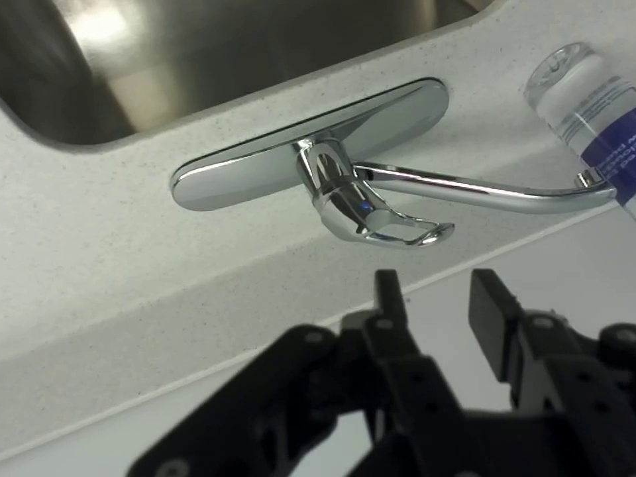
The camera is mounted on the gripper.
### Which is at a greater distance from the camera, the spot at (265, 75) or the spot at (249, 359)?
The spot at (249, 359).

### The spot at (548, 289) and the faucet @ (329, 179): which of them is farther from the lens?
The spot at (548, 289).

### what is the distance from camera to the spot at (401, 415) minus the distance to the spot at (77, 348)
-0.442 m.

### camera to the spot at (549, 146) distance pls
0.564 m.

